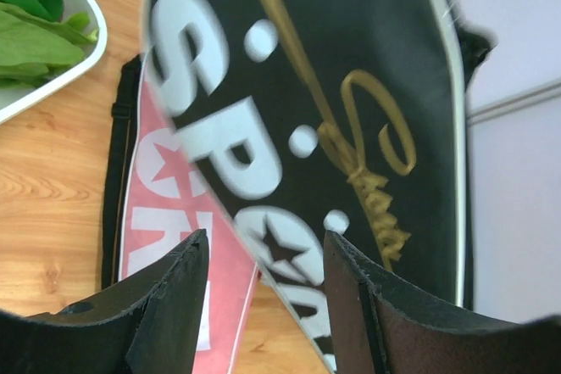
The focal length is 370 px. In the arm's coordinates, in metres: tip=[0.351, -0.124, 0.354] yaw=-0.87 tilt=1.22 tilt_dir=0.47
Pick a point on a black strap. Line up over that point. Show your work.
Black strap: pixel (124, 109)
Going straight down, the gripper lands at: (108, 272)
Offset right in the picture ≈ -0.007 m (measured in the arm's xy plane; from this camera angle, the point appears right of the landing spot)
Offset up in the picture ≈ 0.201 m
Picture right, in the arm's axes = (cos(yaw), sin(yaw)) = (cos(-0.87), sin(-0.87)) = (0.645, -0.764)
Picture up, in the arm's axes = (-sin(yaw), cos(yaw)) = (0.764, 0.645)
Move = offset right × picture right + offset up × picture up = -0.007 × (0.645, -0.764) + 0.201 × (0.764, 0.645) = (0.149, 0.135) m
Goal = tip + move = (0.351, -0.124) + (0.149, 0.135) = (0.500, 0.011) m
Length of the move = √(0.149² + 0.135²) = 0.201 m
Lined up already (within 0.02 m)? 0.201 ≥ 0.02, so no
